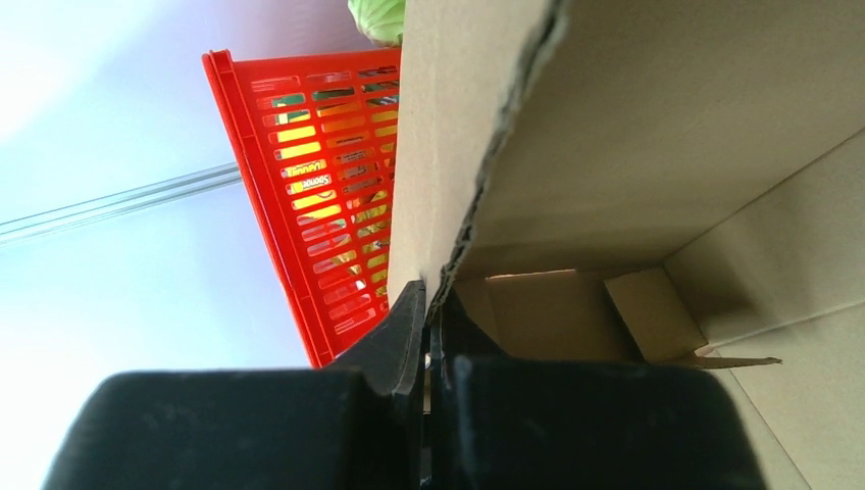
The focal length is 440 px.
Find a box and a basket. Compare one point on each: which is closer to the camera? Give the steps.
Box: at (628, 204), depth: about 20.5 cm
Basket: at (307, 107), depth: about 40.9 cm
Comparison: 20.5 < 40.9
Answer: box
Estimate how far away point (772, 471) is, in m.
0.250
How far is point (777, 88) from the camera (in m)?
0.148
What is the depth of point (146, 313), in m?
0.782
